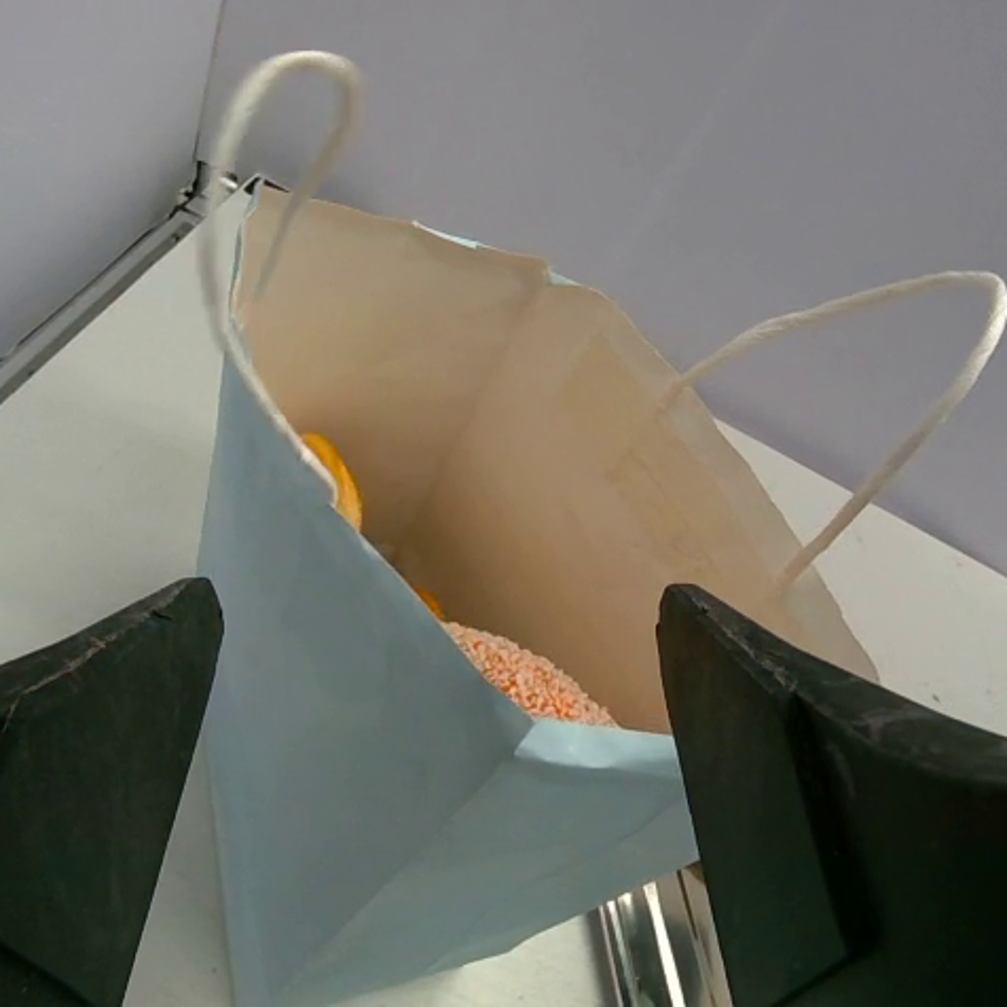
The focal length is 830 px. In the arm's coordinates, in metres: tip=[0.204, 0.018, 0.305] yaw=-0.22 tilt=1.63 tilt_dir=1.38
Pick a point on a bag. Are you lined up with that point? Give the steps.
Bag: pixel (411, 826)
Going straight down, the gripper lands at: (166, 977)
Gap right in the image ≈ 0.030 m
Gap up in the image ≈ -0.005 m (measured parallel to the ground, though from here the point appears above the landing spot)
Image right, in the arm's axes = (cos(yaw), sin(yaw)) = (cos(-0.22), sin(-0.22)) = (0.976, -0.218)
Image up, in the arm's axes = (-sin(yaw), cos(yaw)) = (0.218, 0.976)
Move = gap right × image right + gap up × image up = 0.030 × (0.976, -0.218) + (-0.005) × (0.218, 0.976) = (0.028, -0.011) m
New position = tip + move = (0.204, 0.018) + (0.028, -0.011) = (0.232, 0.007) m
Distance to move = √(0.028² + (-0.011)²) = 0.030 m
Lined up (within 0.02 m)? 0.030 ≥ 0.02, so no
